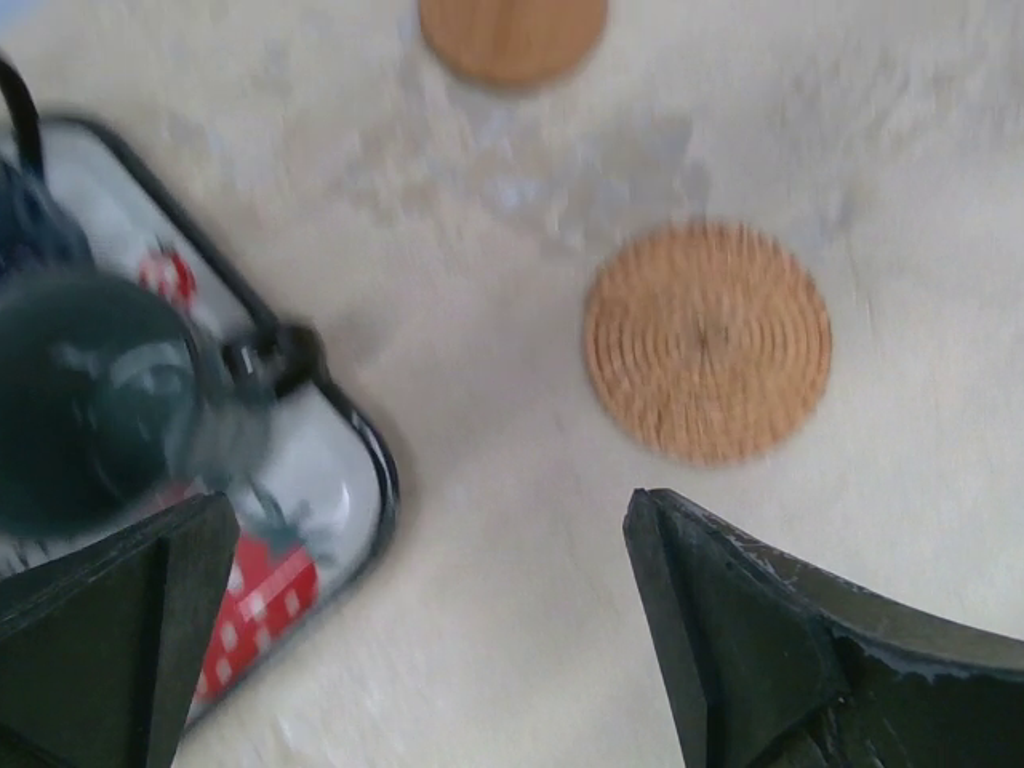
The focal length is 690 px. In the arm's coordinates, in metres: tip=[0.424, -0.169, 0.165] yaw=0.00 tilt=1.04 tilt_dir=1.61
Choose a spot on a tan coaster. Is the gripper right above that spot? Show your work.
Tan coaster: pixel (706, 311)
Spot straight below the gripper: (468, 523)
Error right in the image: about 0.104 m
Error up in the image: about 0.092 m
Image right, in the arm's axes = (cos(yaw), sin(yaw)) = (cos(0.00), sin(0.00)) = (1.000, 0.000)
Image up, in the arm's axes = (-sin(yaw), cos(yaw)) = (0.000, 1.000)
Move = error right * image right + error up * image up = 0.104 * (1.000, 0.000) + 0.092 * (0.000, 1.000) = (0.104, 0.092) m
Goal = tip + move = (0.424, -0.169) + (0.104, 0.092) = (0.528, -0.077) m
Distance to move = sqrt(0.104^2 + 0.092^2) = 0.139 m
Lined up (within 0.02 m)? 0.139 >= 0.02, so no
